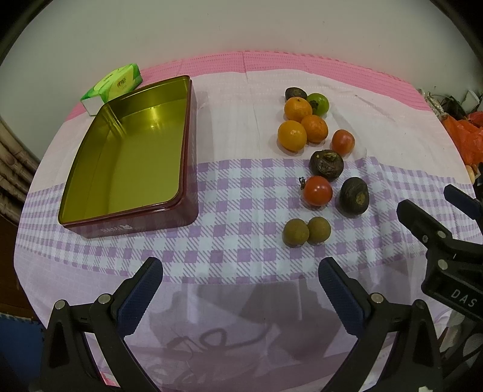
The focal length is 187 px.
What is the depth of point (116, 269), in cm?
16.6
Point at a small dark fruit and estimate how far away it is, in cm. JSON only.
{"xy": [294, 92], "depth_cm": 24.8}
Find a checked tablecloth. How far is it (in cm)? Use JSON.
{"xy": [241, 193], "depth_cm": 19.8}
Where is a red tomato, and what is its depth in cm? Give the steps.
Location: (317, 190)
Edge pixels: (313, 175), (319, 207)
Size in the image = √((319 − 313)² + (207 − 175)²) = 33 px
Physical size ≈ 3.2 cm
Distance = focal length × physical size ÷ size in the image = 187 × 3.2 ÷ 33 = 18.1 cm
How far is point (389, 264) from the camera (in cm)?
15.4
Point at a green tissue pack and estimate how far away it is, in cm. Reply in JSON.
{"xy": [116, 84], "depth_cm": 27.5}
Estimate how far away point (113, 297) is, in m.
0.06
